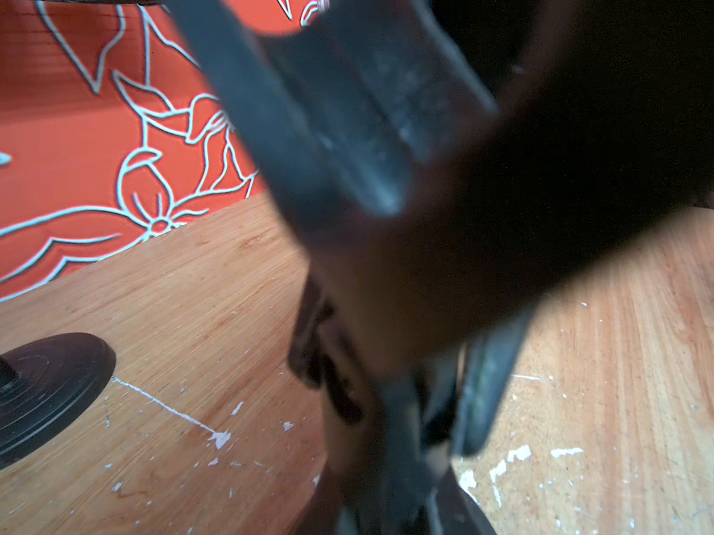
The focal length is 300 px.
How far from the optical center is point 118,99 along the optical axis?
44.9cm

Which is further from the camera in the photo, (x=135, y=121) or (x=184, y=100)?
(x=184, y=100)

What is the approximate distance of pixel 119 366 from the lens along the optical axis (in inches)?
11.18

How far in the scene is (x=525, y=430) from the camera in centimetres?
18.8

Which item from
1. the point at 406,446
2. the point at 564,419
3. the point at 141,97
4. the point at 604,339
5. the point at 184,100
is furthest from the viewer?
the point at 184,100

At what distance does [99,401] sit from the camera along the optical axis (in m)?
0.257

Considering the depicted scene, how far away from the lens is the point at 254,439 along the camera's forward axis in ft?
0.697

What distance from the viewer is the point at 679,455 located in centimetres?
16.3

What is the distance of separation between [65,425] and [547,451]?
1.085 ft

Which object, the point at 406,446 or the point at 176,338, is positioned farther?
the point at 176,338

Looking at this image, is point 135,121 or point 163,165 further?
point 163,165

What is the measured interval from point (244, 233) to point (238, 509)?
0.354 m

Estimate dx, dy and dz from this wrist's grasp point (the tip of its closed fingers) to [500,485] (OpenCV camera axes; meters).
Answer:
(0.072, 0.069, 0.071)

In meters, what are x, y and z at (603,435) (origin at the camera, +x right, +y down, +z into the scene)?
(0.156, 0.100, 0.178)

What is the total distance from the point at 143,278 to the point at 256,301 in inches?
6.61

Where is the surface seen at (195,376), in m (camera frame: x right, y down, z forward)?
(-0.130, 0.083, 0.263)

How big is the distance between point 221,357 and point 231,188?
0.415 m

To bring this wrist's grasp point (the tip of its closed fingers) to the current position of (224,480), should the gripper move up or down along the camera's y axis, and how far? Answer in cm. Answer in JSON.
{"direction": "down", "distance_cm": 7.3}

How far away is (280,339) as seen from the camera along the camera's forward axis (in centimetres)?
28.3

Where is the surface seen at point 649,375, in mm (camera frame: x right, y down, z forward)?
(218, 75, 204)

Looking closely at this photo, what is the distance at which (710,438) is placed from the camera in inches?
6.54

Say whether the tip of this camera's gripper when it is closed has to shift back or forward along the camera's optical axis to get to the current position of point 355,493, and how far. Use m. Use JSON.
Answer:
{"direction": "back", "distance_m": 0.040}

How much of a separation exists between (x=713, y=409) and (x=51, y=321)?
1.891 feet

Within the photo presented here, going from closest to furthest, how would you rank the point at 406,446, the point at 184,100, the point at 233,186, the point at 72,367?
the point at 406,446, the point at 72,367, the point at 184,100, the point at 233,186

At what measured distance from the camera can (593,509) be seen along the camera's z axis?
151 millimetres

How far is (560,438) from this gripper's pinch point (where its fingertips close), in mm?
157

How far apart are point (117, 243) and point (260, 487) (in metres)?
0.453
